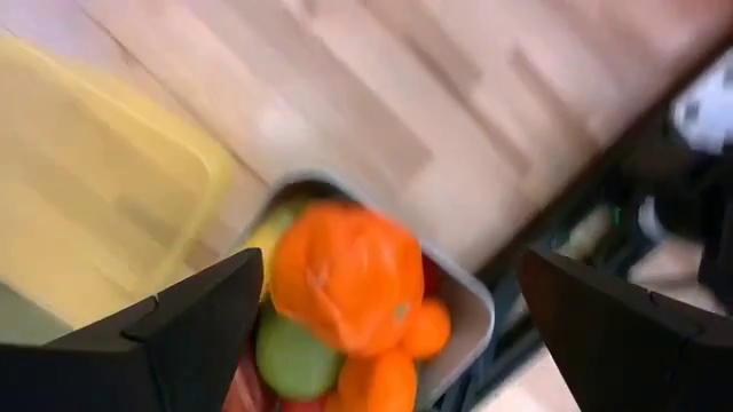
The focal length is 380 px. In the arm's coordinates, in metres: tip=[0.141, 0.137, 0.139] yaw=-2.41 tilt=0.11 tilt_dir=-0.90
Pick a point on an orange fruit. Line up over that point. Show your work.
Orange fruit: pixel (426, 337)
Going straight down, the gripper lands at: (379, 177)
Error right in the picture ≈ 0.023 m
Error up in the picture ≈ -0.072 m
Picture right, in the arm's axes = (cos(yaw), sin(yaw)) = (cos(-2.41), sin(-2.41)) = (-0.744, -0.668)
Picture up, in the arm's axes = (-sin(yaw), cos(yaw)) = (0.668, -0.744)
Move = error right × picture right + error up × picture up = 0.023 × (-0.744, -0.668) + (-0.072) × (0.668, -0.744) = (-0.065, 0.038) m
New position = tip + move = (0.141, 0.137) + (-0.065, 0.038) = (0.076, 0.175) m
Distance to move = √((-0.065)² + 0.038²) = 0.075 m
Lined up to begin with (within 0.02 m)? 0.075 ≥ 0.02, so no
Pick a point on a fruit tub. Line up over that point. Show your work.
Fruit tub: pixel (439, 371)
Going straight down, the gripper lands at: (379, 177)
Error right in the picture ≈ 0.032 m
Error up in the picture ≈ -0.097 m
Picture right, in the arm's axes = (cos(yaw), sin(yaw)) = (cos(-2.41), sin(-2.41)) = (-0.744, -0.668)
Picture up, in the arm's axes = (-sin(yaw), cos(yaw)) = (0.668, -0.744)
Move = error right × picture right + error up × picture up = 0.032 × (-0.744, -0.668) + (-0.097) × (0.668, -0.744) = (-0.089, 0.051) m
New position = tip + move = (0.141, 0.137) + (-0.089, 0.051) = (0.052, 0.188) m
Distance to move = √((-0.089)² + 0.051²) = 0.103 m
Lined up to begin with (within 0.02 m)? 0.103 ≥ 0.02, so no
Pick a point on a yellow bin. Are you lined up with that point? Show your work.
Yellow bin: pixel (116, 173)
Going straight down, the gripper lands at: (379, 177)
Error right in the picture ≈ -0.178 m
Error up in the picture ≈ 0.002 m
Picture right, in the arm's axes = (cos(yaw), sin(yaw)) = (cos(-2.41), sin(-2.41)) = (-0.744, -0.668)
Picture up, in the arm's axes = (-sin(yaw), cos(yaw)) = (0.668, -0.744)
Move = error right × picture right + error up × picture up = -0.178 × (-0.744, -0.668) + 0.002 × (0.668, -0.744) = (0.134, 0.117) m
New position = tip + move = (0.141, 0.137) + (0.134, 0.117) = (0.275, 0.254) m
Distance to move = √(0.134² + 0.117²) = 0.178 m
Lined up (within 0.02 m)? 0.178 ≥ 0.02, so no
